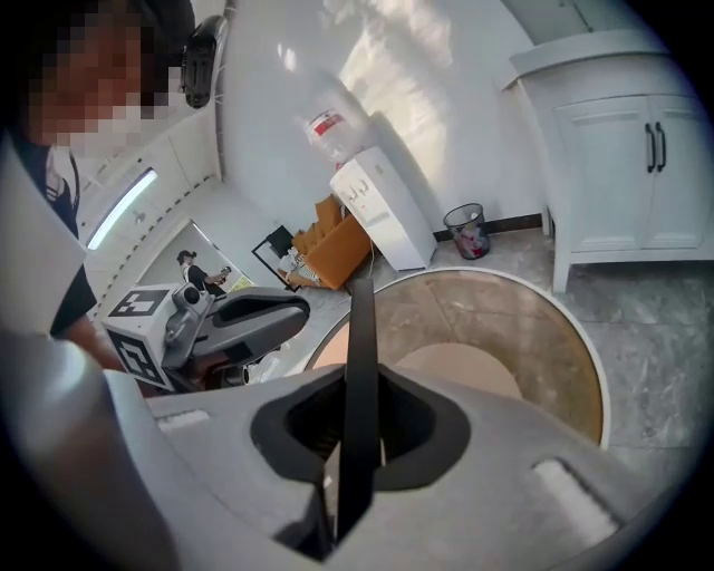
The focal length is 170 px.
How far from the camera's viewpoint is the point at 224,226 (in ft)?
9.272

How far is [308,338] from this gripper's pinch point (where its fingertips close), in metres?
1.799

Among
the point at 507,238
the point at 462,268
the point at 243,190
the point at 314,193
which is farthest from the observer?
the point at 243,190

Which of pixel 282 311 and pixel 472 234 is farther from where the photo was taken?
pixel 472 234

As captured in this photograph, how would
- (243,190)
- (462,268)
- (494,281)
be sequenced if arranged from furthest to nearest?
(243,190) > (462,268) > (494,281)

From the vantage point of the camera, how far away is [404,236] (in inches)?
42.64

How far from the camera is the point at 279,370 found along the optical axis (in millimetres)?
1607

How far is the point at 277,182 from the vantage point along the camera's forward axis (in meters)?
1.909

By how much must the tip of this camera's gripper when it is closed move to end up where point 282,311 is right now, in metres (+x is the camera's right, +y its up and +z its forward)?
(-0.057, 0.027, 0.023)

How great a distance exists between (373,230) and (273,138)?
1.497m

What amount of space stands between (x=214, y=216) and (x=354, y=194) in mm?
3491

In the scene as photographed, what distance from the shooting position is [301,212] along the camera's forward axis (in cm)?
217.5

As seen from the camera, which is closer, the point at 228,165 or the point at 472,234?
the point at 472,234

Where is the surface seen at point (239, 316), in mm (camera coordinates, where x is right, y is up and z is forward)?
(-125, -37, 149)

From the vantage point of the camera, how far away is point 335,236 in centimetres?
153.0

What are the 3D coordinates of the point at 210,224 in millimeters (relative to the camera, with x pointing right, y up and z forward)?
(-3091, 1141, 2670)

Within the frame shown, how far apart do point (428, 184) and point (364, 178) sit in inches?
17.71

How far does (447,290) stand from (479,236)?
75.5 cm

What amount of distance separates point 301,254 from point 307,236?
1.397 ft

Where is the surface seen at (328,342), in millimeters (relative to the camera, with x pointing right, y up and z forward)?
(-99, -192, 490)

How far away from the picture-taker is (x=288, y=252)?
9.601 ft

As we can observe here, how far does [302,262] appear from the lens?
2422 millimetres

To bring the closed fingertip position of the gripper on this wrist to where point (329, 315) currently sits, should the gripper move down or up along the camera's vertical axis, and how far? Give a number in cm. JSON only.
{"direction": "down", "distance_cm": 32.2}

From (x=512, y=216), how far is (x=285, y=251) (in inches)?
126.06

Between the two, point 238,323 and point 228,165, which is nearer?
point 238,323

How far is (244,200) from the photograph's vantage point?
3.000 m

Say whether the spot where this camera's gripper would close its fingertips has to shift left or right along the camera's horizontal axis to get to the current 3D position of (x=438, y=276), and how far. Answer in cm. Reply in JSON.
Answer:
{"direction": "right", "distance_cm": 20.7}
